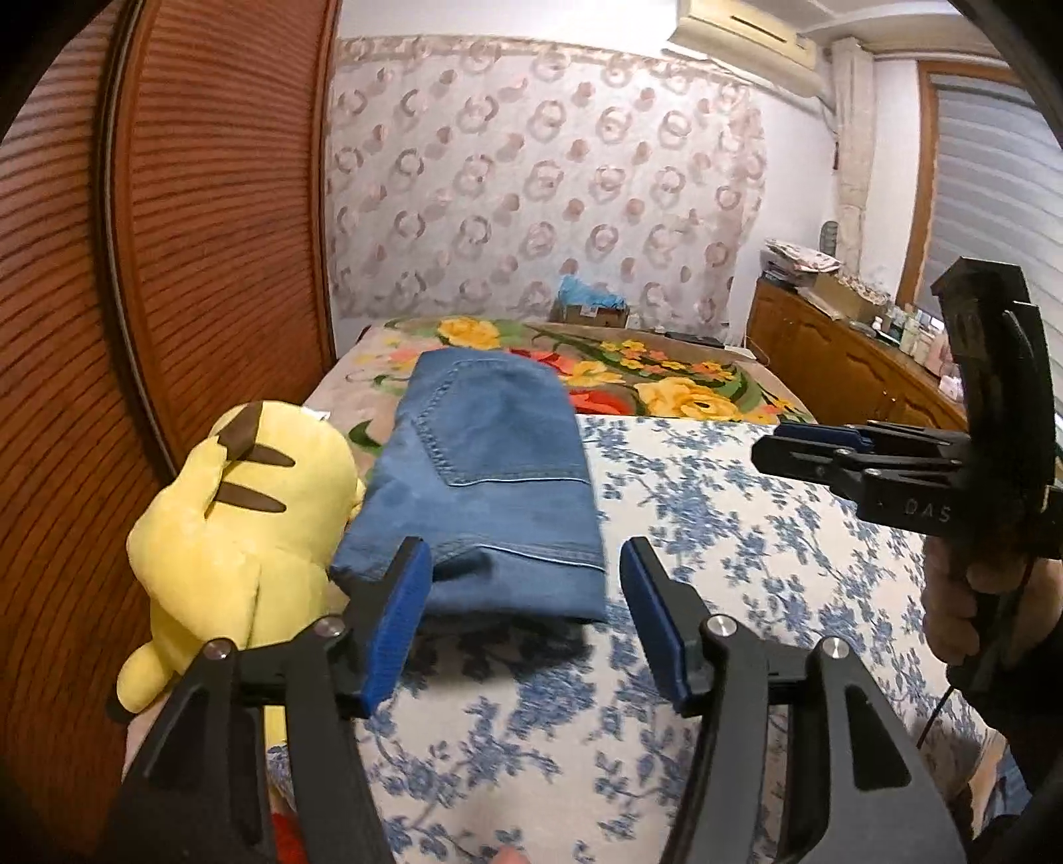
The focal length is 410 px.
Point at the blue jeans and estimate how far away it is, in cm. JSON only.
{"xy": [482, 466], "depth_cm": 28.5}
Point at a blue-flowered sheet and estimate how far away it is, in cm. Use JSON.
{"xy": [537, 739], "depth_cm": 17.2}
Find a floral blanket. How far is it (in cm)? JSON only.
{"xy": [622, 373], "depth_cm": 118.5}
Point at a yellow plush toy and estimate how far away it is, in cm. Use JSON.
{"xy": [230, 550], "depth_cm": 31.5}
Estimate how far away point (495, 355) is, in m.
0.381
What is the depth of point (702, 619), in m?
0.078
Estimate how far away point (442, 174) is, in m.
1.588
